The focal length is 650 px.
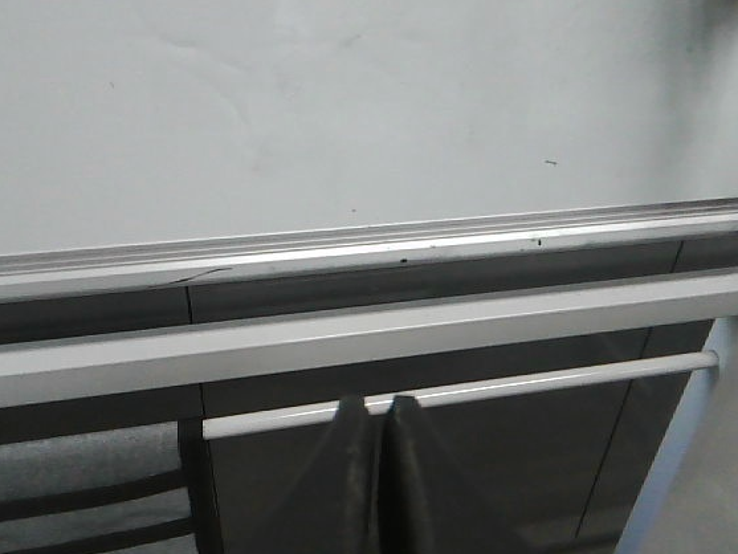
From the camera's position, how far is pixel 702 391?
39.8cm

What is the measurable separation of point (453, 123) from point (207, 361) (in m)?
0.146

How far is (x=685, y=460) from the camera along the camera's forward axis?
1.436 feet

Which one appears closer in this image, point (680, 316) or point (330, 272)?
point (330, 272)

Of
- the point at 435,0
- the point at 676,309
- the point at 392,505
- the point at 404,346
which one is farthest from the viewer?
the point at 676,309

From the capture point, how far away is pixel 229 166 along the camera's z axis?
24.1 centimetres

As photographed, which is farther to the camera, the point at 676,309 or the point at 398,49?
the point at 676,309

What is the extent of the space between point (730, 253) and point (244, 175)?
0.246m

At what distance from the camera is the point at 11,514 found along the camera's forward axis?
0.320 meters

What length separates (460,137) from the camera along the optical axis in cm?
25.4

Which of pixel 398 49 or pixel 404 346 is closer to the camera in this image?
pixel 398 49

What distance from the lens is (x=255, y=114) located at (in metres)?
0.232

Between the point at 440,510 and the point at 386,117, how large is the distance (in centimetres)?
18.6

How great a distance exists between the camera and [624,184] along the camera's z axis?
28.7 centimetres

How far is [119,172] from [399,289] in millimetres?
131

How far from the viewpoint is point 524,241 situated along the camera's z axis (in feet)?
0.943

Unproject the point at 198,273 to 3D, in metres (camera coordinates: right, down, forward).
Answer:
(-0.068, -0.001, 0.261)

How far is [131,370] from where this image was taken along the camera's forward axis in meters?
0.283

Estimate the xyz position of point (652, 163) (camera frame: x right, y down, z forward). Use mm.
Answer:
(124, -49, 283)

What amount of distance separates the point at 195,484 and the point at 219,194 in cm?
16.8

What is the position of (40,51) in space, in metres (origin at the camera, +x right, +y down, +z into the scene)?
(-0.102, -0.071, 0.205)

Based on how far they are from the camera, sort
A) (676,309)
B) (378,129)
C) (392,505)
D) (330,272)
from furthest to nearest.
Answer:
(676,309) → (330,272) → (378,129) → (392,505)

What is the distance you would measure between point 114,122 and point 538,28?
0.153 metres
